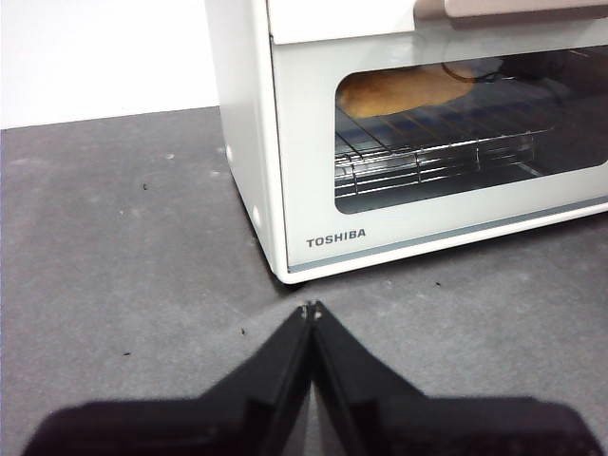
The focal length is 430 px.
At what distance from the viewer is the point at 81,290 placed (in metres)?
0.33

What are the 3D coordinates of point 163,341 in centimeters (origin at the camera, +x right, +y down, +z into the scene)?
(-9.6, 7.4, 28.3)

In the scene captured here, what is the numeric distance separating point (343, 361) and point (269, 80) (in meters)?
0.16

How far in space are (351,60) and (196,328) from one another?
0.643 feet

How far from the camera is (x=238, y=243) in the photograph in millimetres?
375

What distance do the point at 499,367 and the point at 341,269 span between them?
112mm

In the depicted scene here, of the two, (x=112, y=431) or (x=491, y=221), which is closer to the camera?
(x=112, y=431)

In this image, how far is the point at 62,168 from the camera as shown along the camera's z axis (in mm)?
515

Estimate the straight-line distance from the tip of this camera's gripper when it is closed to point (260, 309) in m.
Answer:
0.19

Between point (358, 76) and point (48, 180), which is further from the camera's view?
point (48, 180)

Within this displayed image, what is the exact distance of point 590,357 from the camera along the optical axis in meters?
0.26

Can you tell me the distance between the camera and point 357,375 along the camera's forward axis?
8.6 centimetres

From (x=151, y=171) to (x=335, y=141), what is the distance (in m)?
0.32

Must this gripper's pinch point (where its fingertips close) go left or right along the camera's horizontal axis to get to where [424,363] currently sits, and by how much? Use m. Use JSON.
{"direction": "right", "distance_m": 0.067}

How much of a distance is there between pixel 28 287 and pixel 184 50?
17.39 inches

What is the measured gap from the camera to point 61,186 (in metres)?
0.47

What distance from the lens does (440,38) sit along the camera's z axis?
8.95 inches

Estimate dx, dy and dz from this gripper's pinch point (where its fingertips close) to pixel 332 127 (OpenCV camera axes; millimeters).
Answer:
(11, -85, 114)

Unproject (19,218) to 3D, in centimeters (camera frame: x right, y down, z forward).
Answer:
(-28.2, -1.0, 41.9)

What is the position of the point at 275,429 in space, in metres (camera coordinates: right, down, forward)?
(-0.006, 0.034, 0.074)

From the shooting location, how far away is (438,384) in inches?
9.82

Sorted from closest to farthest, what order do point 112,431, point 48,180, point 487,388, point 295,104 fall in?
point 112,431 < point 295,104 < point 487,388 < point 48,180

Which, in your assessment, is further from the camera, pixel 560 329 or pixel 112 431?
pixel 560 329

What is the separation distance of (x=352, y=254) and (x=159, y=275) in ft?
0.52

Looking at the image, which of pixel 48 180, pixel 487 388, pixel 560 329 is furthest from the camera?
pixel 48 180

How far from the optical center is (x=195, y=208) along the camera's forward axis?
428mm

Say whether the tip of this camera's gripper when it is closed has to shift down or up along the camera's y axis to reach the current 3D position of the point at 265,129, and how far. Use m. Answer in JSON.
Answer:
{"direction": "up", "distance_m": 0.081}
